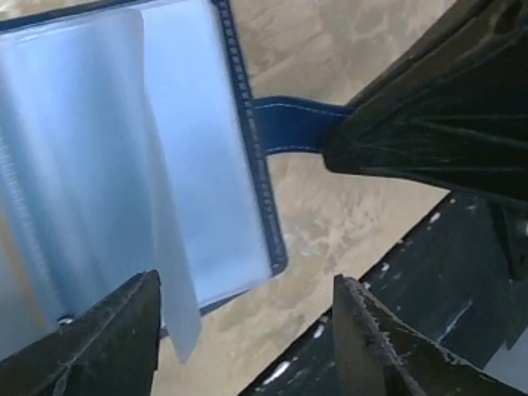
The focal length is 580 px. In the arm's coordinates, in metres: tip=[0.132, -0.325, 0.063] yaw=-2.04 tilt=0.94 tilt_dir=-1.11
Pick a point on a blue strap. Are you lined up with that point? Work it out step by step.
Blue strap: pixel (291, 123)
Spot straight below the gripper: (168, 257)
Error right in the image ≈ 0.046 m
Error up in the image ≈ 0.040 m
Image right, in the arm's axes = (cos(yaw), sin(yaw)) = (cos(-2.04), sin(-2.04)) = (-0.452, -0.892)
Image up, in the arm's axes = (-sin(yaw), cos(yaw)) = (0.892, -0.452)
Move = error right * image right + error up * image up = 0.046 * (-0.452, -0.892) + 0.040 * (0.892, -0.452) = (0.015, -0.059) m
Goal = tip + move = (0.132, -0.325) + (0.015, -0.059) = (0.147, -0.384) m
Length of the move = sqrt(0.015^2 + (-0.059)^2) = 0.061 m
Lined up (within 0.02 m)? 0.061 >= 0.02, so no
